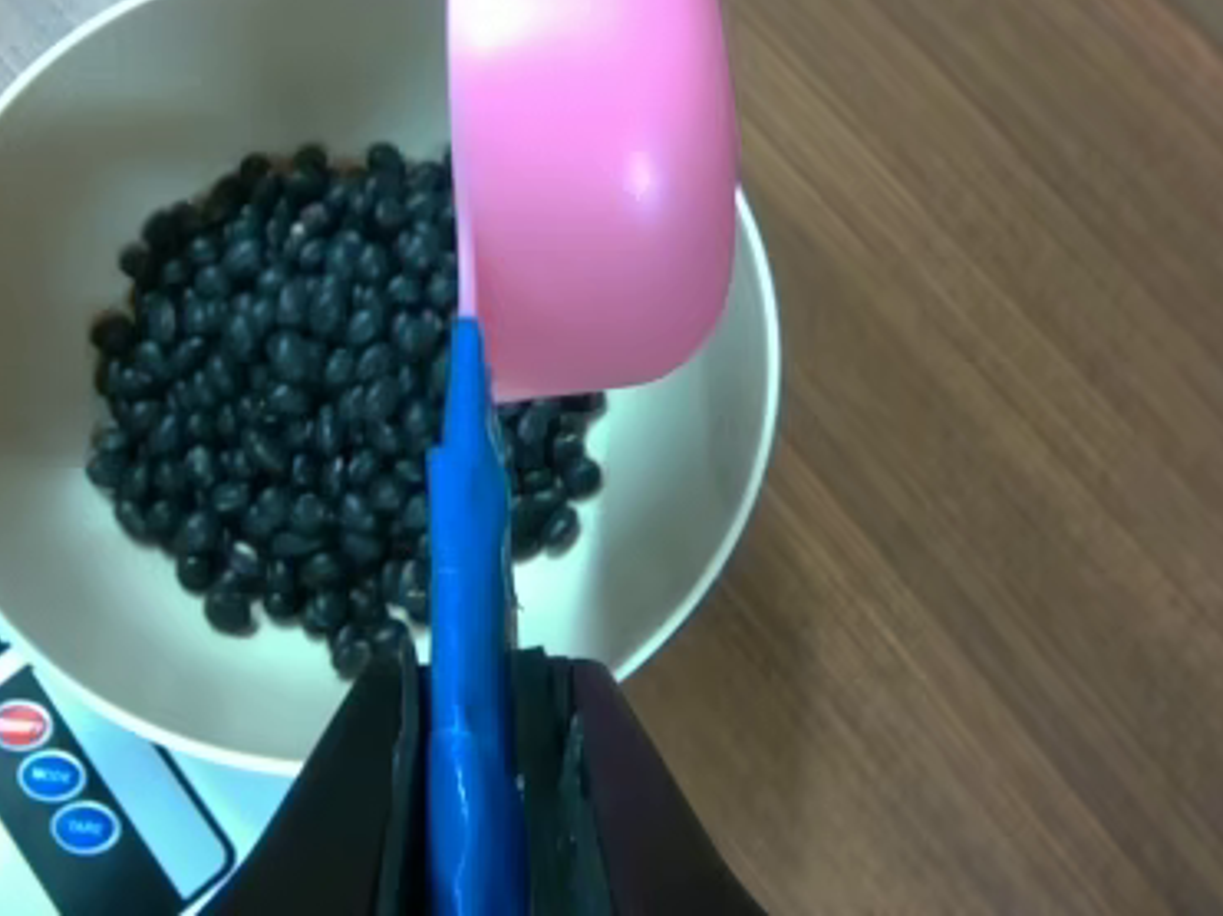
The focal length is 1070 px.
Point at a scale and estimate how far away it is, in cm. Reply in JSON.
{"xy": [47, 815], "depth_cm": 24.5}
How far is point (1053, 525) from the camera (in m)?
0.31
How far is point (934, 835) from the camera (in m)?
0.28
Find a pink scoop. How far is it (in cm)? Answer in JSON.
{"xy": [588, 80], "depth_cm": 12.2}
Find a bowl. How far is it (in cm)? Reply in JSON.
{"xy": [275, 54], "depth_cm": 25.0}
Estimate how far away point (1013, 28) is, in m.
0.37
